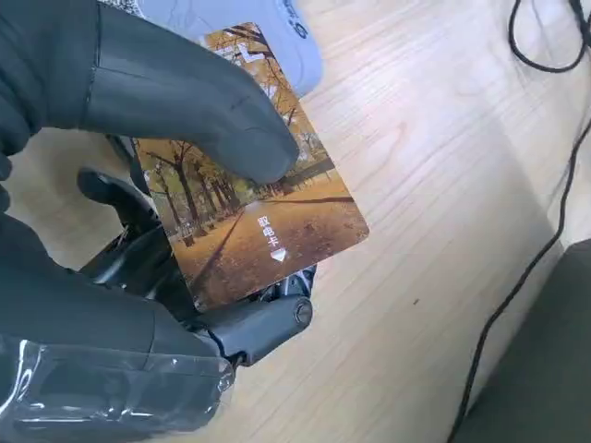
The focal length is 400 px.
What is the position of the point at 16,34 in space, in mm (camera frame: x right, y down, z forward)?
(-43, -28, 59)

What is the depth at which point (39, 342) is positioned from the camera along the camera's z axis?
6.4 cm

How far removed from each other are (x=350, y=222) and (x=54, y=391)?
93 mm

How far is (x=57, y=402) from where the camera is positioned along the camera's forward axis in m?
0.07

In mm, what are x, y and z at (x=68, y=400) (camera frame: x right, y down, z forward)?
(-40, 32, 69)

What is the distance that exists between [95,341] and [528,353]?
304 mm

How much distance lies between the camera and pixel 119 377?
7.6 centimetres

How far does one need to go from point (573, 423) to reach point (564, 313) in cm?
9.9

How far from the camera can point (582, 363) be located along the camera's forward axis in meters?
0.24

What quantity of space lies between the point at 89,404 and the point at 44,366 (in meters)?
0.01

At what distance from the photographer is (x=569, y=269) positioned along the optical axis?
0.33 m

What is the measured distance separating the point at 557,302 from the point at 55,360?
34.5cm

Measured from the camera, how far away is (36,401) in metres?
0.07

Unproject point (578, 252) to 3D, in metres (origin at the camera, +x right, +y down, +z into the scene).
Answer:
(0.241, 0.026, 0.345)

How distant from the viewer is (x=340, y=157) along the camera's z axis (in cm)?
24.9

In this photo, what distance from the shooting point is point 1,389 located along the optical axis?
0.198 ft

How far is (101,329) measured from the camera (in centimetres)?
7.4
